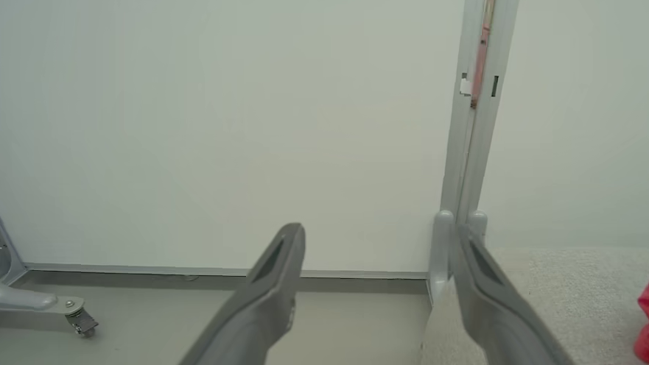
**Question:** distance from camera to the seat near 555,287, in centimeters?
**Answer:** around 32.6 centimeters

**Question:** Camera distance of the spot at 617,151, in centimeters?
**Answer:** around 61.5 centimeters

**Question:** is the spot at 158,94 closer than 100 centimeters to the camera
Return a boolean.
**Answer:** true

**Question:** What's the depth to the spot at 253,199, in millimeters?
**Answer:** around 742 millimeters

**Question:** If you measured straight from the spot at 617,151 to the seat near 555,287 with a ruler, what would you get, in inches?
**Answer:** around 18.1 inches

